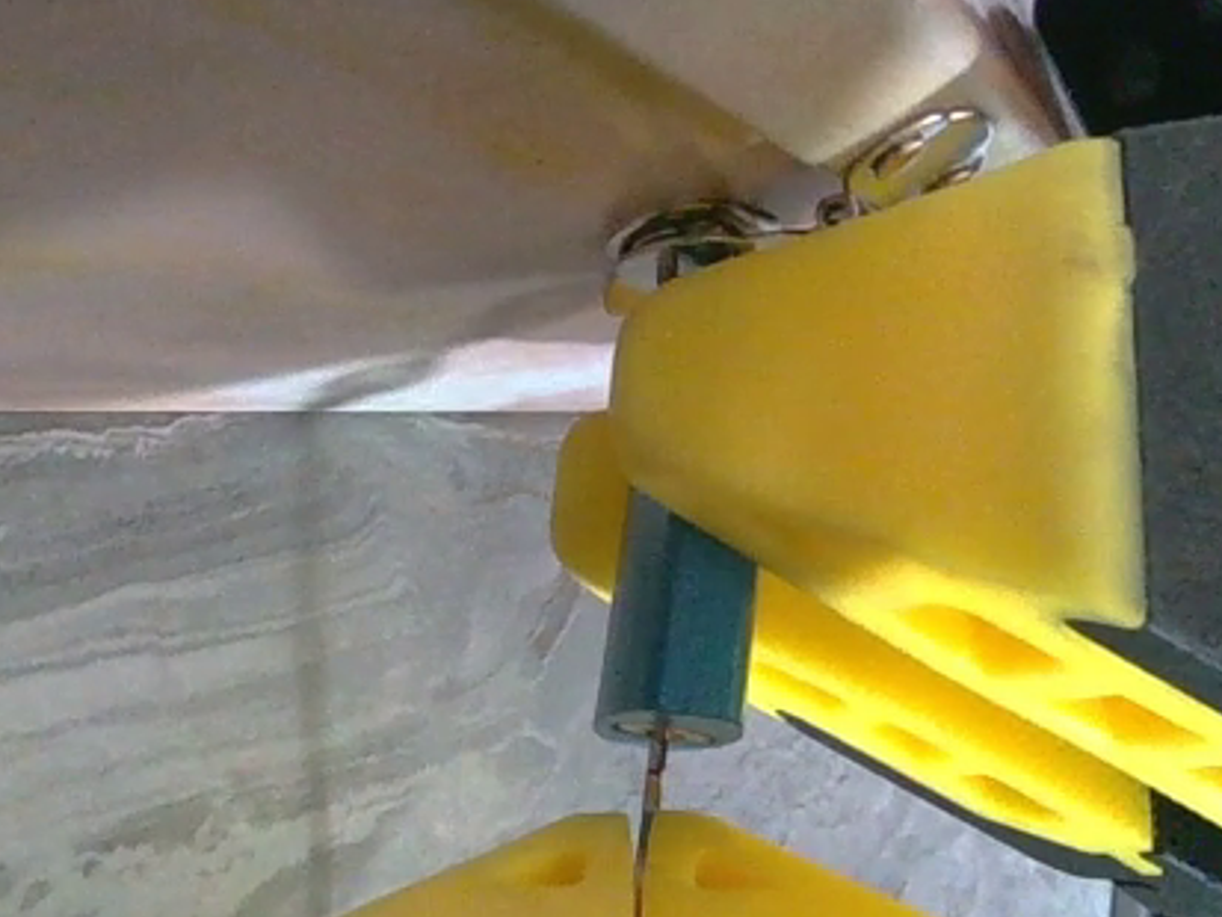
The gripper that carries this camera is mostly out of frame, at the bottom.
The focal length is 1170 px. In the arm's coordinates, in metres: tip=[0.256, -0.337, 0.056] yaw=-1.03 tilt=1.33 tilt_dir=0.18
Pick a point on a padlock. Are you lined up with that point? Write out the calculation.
Padlock: at (676, 649)
Spot straight below the gripper: (634, 882)
Error right in the picture ≈ -0.011 m, after correcting for the viewing angle (in raw pixels, the point is right of the landing spot)
Error up in the picture ≈ 0.013 m
Picture right, in the arm's axes = (cos(yaw), sin(yaw)) = (cos(-1.03), sin(-1.03)) = (0.515, -0.857)
Picture up, in the arm's axes = (-sin(yaw), cos(yaw)) = (0.857, 0.515)
Move = error right × picture right + error up × picture up = -0.011 × (0.515, -0.857) + 0.013 × (0.857, 0.515) = (0.005, 0.016) m
New position = tip + move = (0.256, -0.337) + (0.005, 0.016) = (0.261, -0.321) m
Length of the move = √(0.005² + 0.016²) = 0.017 m
Lined up (within 0.02 m)? 0.017 < 0.02, so yes
